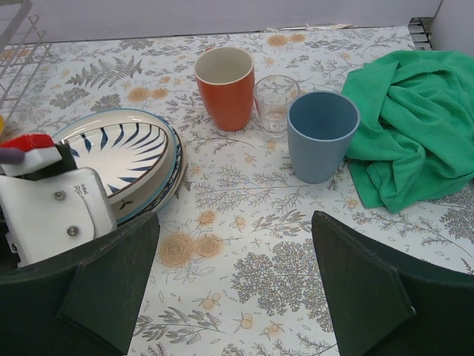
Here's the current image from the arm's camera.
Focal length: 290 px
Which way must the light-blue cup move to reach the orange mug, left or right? left
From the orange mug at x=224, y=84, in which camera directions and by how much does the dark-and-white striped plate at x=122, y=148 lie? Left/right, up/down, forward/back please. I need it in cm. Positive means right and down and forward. -14.6, 7.5, 4.7
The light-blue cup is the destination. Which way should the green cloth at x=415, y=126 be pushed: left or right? left
